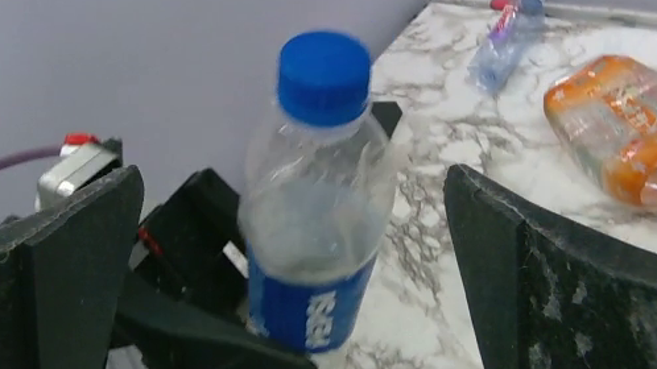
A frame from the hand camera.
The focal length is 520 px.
<question>Reading the image from left to right, which do you come to first, the label at [309, 318] or the orange bottle at [637, 132]?</question>
<answer>The label</answer>
<question>Would sliding the blue cap at [323, 66] a little leftward in the image bring it nearer to the orange bottle at [637, 132]?</question>
<answer>No</answer>
<question>Going from the top of the image toward the bottom, which do you get to later: the blue cap at [323, 66] or the label at [309, 318]?</question>
<answer>The label</answer>
<question>If a sensor reports each object's distance from the lens in meters, which reading would be lower, the blue cap at [323, 66] or the orange bottle at [637, 132]?</question>
<answer>The blue cap</answer>
<question>If the picture were mirrored top-to-bottom, would the orange bottle at [637, 132] then sit nearer the bottom edge than the label at [309, 318]?</question>
<answer>Yes</answer>
